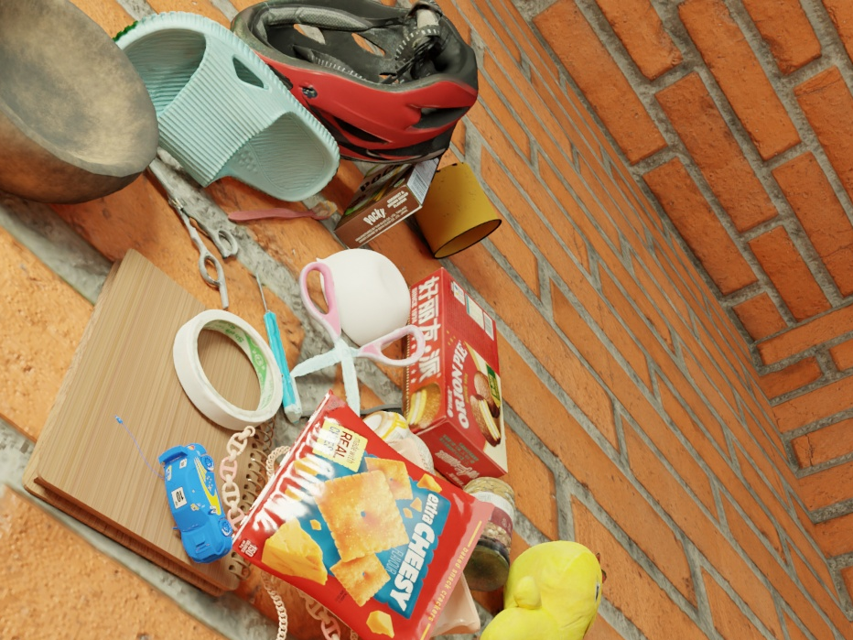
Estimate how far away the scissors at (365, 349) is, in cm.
79.6
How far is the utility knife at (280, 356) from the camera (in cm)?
73.7
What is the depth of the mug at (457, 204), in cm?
112.7
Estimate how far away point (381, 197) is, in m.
0.972
